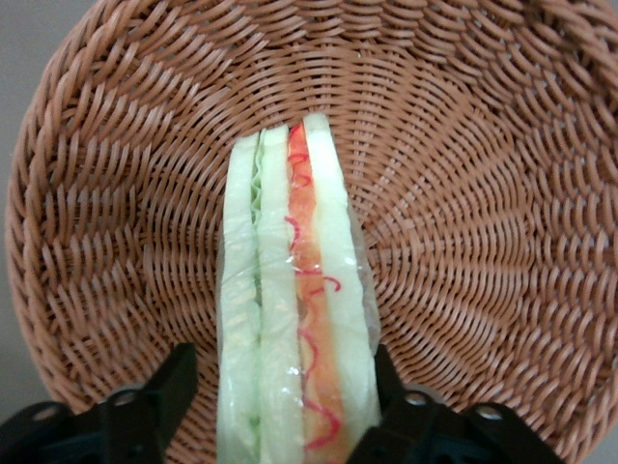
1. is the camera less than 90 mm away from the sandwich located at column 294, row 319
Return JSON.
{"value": false}
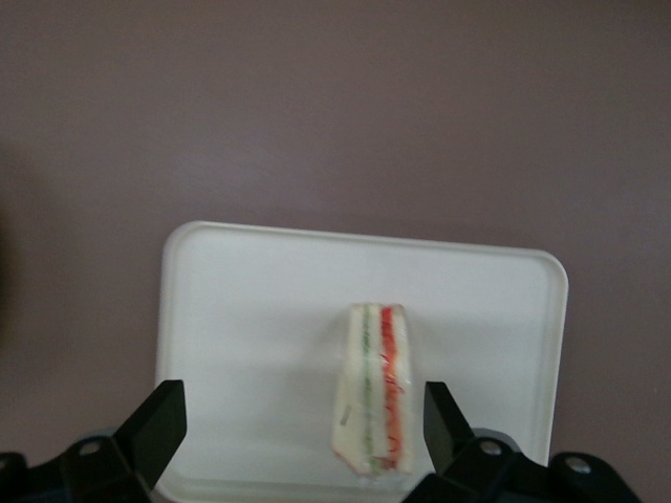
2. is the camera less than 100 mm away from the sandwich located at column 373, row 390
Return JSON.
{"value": false}
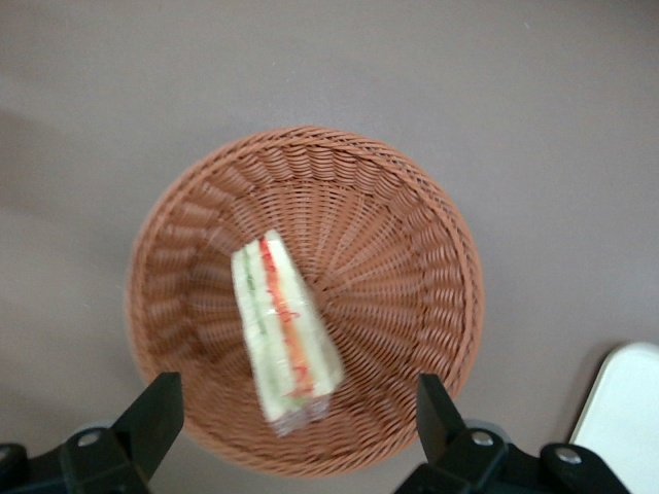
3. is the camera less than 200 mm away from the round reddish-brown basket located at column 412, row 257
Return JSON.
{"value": false}
